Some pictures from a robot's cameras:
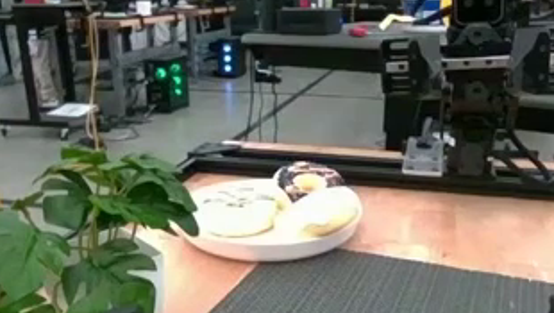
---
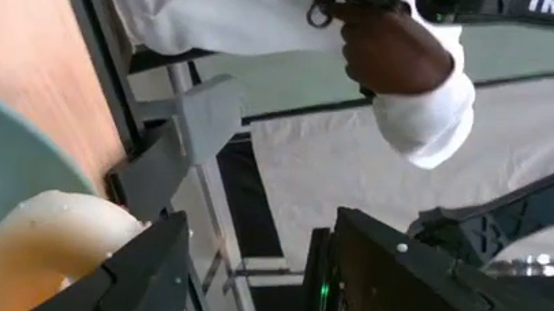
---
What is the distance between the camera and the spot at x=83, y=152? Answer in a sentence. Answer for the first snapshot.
It's roughly 40.6 cm from the lens.
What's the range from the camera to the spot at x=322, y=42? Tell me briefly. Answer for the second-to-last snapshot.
121.1 cm, roughly.
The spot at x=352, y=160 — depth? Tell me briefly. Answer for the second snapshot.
Estimated at 200.1 cm.
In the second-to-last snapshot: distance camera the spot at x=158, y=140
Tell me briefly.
399.7 cm.
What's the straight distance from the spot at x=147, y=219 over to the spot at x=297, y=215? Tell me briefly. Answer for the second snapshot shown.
Approximately 205.8 cm.
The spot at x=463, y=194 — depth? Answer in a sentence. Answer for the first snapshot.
I'd estimate 71.7 cm.
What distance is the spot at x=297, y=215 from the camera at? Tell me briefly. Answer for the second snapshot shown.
Somewhere near 219.7 cm.
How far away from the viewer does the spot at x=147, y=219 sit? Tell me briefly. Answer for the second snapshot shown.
Roughly 16.1 cm.
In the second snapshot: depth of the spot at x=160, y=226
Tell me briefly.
Roughly 9.1 cm from the viewpoint.
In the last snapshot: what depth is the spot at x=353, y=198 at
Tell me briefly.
Close to 207.9 cm.
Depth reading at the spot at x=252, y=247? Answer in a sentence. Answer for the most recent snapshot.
I'd say 237.3 cm.
